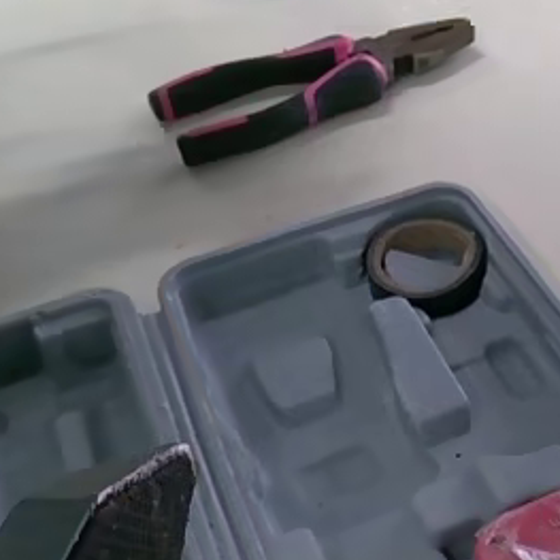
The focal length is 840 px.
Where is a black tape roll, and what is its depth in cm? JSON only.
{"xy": [424, 239], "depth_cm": 30.8}
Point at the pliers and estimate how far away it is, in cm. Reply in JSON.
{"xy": [348, 75], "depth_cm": 37.2}
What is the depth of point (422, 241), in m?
0.31
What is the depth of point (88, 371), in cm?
28.1
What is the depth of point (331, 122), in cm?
37.2
